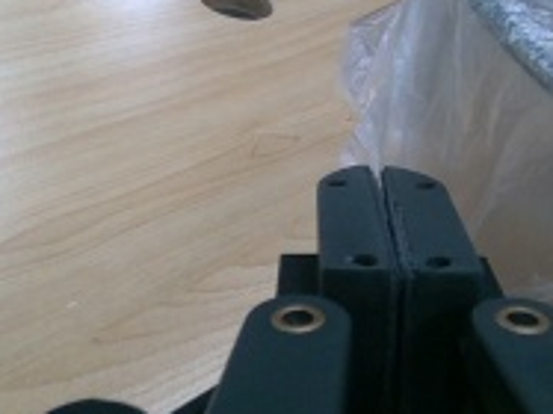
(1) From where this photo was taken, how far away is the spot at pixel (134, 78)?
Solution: 13.7 in from the camera.
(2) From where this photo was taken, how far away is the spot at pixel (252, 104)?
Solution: 13.8 in from the camera.
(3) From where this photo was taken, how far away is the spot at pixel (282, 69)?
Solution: 15.1 in from the camera.
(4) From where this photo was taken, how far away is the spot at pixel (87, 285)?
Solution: 9.5 in from the camera.
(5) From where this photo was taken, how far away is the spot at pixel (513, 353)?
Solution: 2.7 in from the camera.
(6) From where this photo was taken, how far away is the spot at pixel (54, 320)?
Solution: 8.9 in from the camera.
